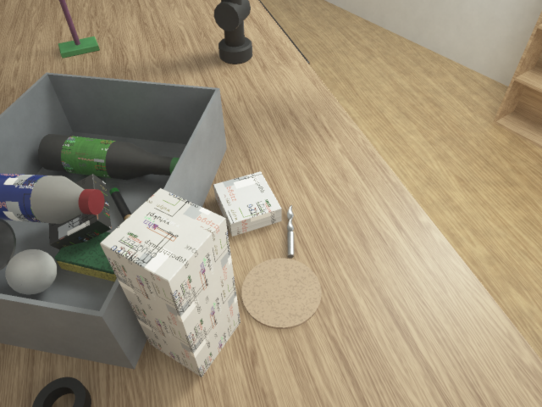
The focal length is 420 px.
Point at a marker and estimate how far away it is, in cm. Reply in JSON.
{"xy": [120, 203], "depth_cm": 63.5}
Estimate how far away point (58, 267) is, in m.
0.573
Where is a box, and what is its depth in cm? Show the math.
Position in the image: (247, 203)
Edge pixels: (221, 211), (273, 194)
Apparent span = sqrt((273 - 221)^2 + (211 - 194)^2) = 55 px
Actual span ≈ 8.0 cm
Distance = focal length * actual span / apparent span = 420 * 8.0 / 55 = 61.1 cm
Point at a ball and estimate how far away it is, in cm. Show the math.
Position in the image: (30, 271)
Edge pixels: (30, 249), (30, 293)
Apparent span = 293 - 249 = 44 px
Actual span ≈ 5.4 cm
Distance = focal length * actual span / apparent span = 420 * 5.4 / 44 = 51.5 cm
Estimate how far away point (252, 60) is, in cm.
96.4
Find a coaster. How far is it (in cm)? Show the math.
Position in the image: (281, 293)
Edge pixels: (241, 293), (321, 293)
Apparent span = 321 - 241 = 80 px
Actual span ≈ 10.1 cm
Distance = focal length * actual span / apparent span = 420 * 10.1 / 80 = 53.0 cm
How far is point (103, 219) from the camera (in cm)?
55.8
